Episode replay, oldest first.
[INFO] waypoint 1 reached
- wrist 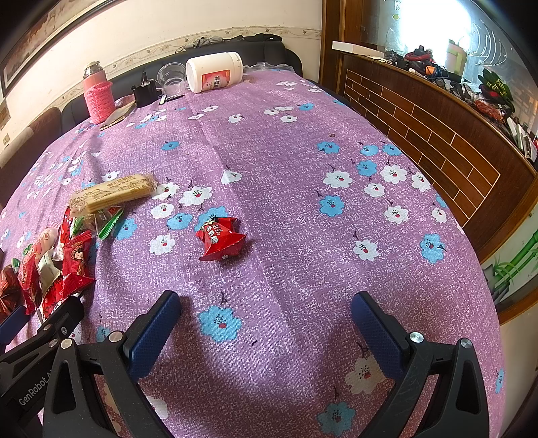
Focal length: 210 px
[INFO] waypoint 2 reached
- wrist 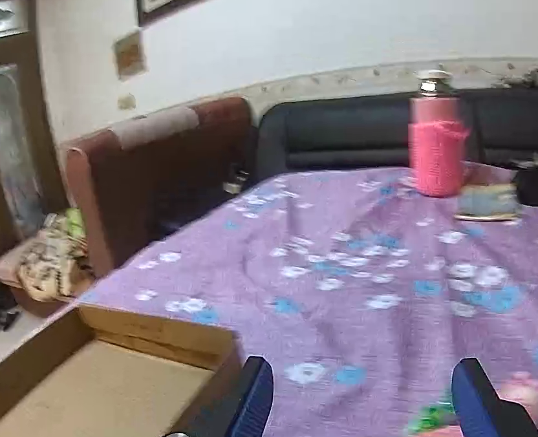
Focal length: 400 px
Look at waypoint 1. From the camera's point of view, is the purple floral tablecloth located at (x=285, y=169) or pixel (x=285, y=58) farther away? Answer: pixel (x=285, y=58)
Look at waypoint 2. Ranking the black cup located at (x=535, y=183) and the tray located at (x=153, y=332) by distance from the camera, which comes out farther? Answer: black cup
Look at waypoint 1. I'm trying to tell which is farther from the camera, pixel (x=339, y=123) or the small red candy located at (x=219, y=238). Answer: pixel (x=339, y=123)
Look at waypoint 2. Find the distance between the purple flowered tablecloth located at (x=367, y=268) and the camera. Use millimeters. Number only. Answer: 386
